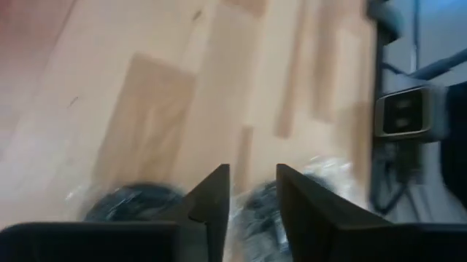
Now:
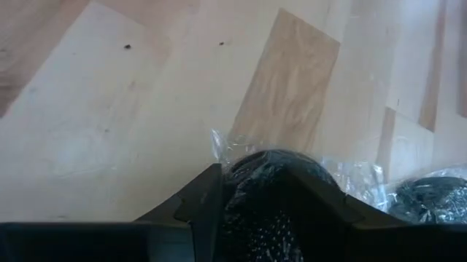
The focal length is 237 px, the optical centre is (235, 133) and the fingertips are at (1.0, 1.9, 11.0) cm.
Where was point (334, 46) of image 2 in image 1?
[190, 80]
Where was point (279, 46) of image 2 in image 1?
[134, 91]
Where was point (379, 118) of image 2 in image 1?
[236, 139]
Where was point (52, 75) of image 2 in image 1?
out of view
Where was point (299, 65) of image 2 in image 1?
[155, 106]
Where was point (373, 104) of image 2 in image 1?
[231, 126]
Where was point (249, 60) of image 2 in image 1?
[104, 110]
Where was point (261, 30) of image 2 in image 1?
[115, 80]
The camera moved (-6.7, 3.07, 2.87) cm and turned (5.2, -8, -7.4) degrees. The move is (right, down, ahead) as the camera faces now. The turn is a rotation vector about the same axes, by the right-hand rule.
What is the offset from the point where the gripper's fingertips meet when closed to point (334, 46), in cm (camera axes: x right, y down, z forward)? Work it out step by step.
In image 1: (190, 80)
Lens distortion: small
Without the rotation = (190, 80) rotated by (-5.2, 8, 7.4) degrees = (230, 100)
Disparity in x = 230 - 334 = -104 px
Pixels from centre = 230 - 235 = -5 px
Depth = (focal length * move right - pixels from centre * move ahead) / disparity = (237 * (-6.7) - (-5) * 2.87) / (-104) = (-1587.9 - (-14.35)) / (-104) = -1573.55 / (-104) = 15.1 cm
Right of the camera = (x - centre x) * depth / focal length = (334 - 235) * 15.1 / 237 = 6.3 cm
Down from the camera = (y - centre y) * depth / focal length = (46 - 133) * 15.1 / 237 = -5.5 cm
From the fingertips = (right, down, depth) - fingertips = (6.3, -5.5, 15.1) - (1.0, 1.9, 11.0) = (5.3, -7.4, 4.1) cm
Between the fingers? no
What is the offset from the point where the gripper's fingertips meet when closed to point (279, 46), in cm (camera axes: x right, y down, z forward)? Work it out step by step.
In image 1: (134, 91)
Lens distortion: small
Without the rotation = (134, 91) rotated by (-5.2, 8, 7.4) degrees = (177, 104)
Disparity in x = 177 - 279 = -102 px
Pixels from centre = 177 - 235 = -58 px
Depth = (focal length * move right - pixels from centre * move ahead) / disparity = (237 * (-6.7) - (-58) * 2.87) / (-102) = (-1587.9 - (-166.46)) / (-102) = -1421.44 / (-102) = 13.9 cm
Right of the camera = (x - centre x) * depth / focal length = (279 - 235) * 13.9 / 237 = 2.6 cm
Down from the camera = (y - centre y) * depth / focal length = (46 - 133) * 13.9 / 237 = -5.1 cm
From the fingertips = (right, down, depth) - fingertips = (2.6, -5.1, 13.9) - (1.0, 1.9, 11.0) = (1.6, -7.0, 2.9) cm
Between the fingers? no
